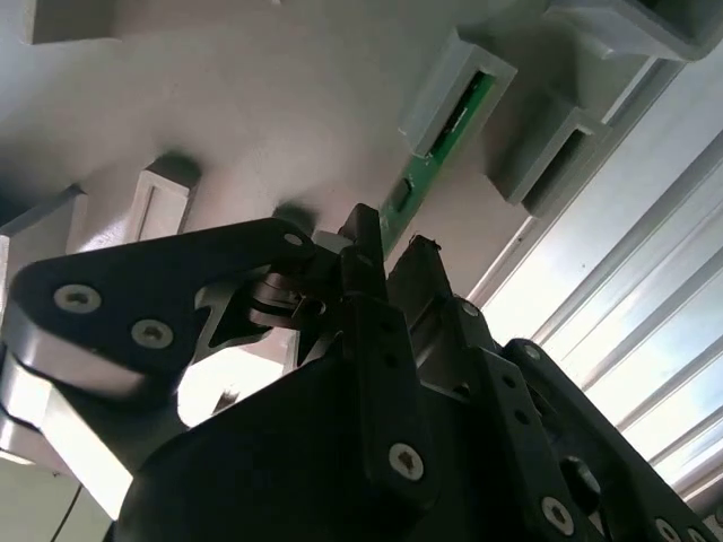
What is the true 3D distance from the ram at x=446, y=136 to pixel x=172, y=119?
Straight line: 9.6 centimeters.
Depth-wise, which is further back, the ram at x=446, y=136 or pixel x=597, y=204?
I think pixel x=597, y=204.
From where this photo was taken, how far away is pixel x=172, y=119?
15.7 centimeters or so.
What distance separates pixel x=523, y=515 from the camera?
I'd say 6.5 centimeters.
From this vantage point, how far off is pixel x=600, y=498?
Depth: 9.0 centimeters.
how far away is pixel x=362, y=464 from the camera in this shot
About 6.3 centimeters.
